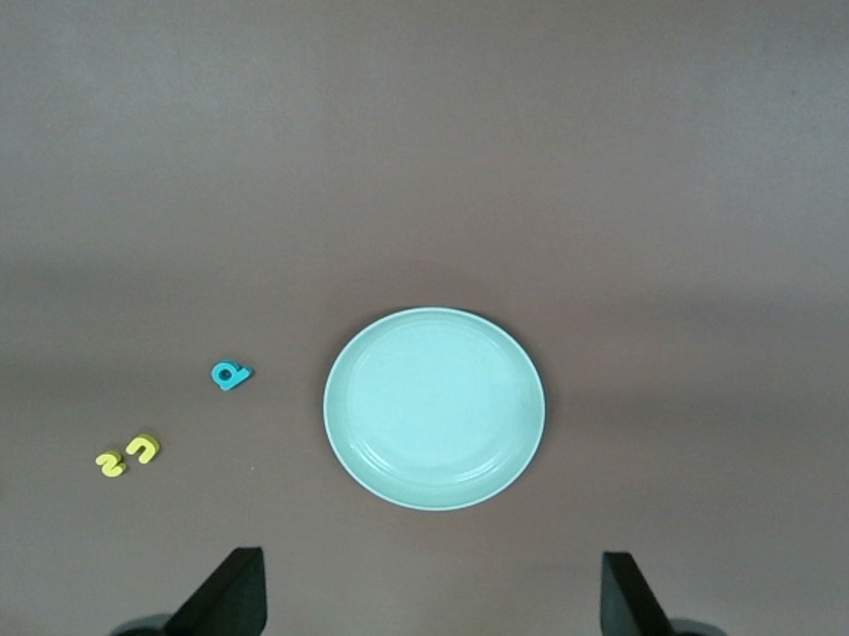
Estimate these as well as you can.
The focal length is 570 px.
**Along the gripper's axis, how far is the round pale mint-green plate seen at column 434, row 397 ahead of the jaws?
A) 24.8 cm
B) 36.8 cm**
B)

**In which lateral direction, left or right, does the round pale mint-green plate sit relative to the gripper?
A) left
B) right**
A)

